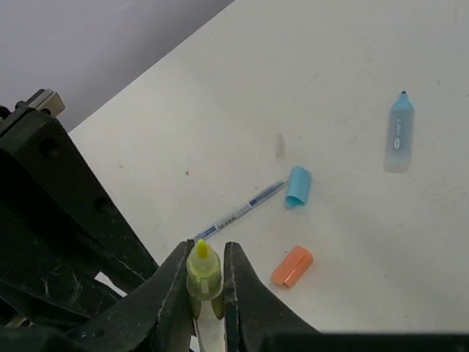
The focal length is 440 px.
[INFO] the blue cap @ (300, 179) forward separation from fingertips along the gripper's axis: 0.244 m
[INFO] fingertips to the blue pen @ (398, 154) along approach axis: 0.246 m
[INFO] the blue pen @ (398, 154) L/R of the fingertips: right
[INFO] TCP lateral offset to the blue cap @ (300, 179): 0.082 m right
